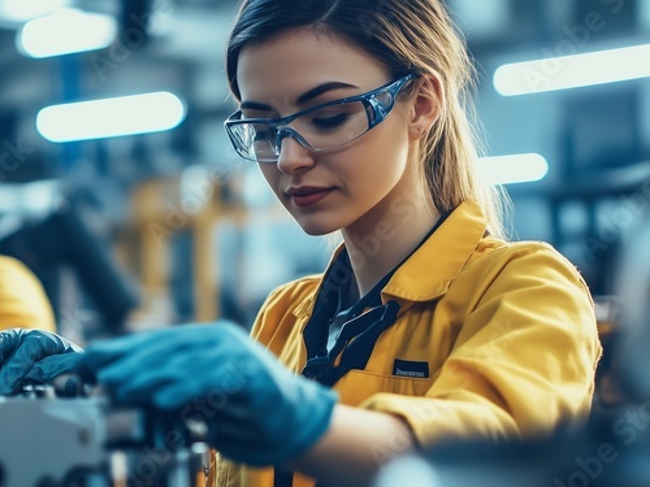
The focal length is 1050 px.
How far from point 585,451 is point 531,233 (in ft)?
14.0

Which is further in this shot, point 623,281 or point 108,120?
point 108,120

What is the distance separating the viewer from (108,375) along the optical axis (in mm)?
925

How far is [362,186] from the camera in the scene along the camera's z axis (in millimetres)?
1325

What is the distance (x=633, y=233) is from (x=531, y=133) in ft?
8.51

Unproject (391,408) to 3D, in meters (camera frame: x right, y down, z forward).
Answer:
(0.07, 0.17, 1.08)

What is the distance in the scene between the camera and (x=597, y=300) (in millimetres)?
2940

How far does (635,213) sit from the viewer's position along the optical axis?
124 inches

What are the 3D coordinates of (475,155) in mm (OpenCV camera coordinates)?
(224, -132, 1567)

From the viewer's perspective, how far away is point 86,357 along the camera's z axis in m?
0.96

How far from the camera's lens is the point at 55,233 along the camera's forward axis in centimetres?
404

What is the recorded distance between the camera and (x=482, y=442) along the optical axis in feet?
3.38

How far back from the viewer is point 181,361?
3.07 ft

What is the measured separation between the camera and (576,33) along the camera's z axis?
5.07 metres

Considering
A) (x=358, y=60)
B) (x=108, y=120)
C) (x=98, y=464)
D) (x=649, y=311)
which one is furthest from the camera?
(x=108, y=120)

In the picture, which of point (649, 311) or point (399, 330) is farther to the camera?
point (649, 311)

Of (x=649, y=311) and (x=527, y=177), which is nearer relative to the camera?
(x=649, y=311)

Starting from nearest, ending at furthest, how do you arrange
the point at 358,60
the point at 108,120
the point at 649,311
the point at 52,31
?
the point at 358,60
the point at 649,311
the point at 52,31
the point at 108,120

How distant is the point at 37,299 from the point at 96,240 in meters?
1.56

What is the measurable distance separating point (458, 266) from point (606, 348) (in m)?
1.26

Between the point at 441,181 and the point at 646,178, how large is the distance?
5.41 feet

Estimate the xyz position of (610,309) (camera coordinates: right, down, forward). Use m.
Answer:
(0.77, 0.18, 2.84)

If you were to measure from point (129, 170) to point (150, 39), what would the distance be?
15.2 feet
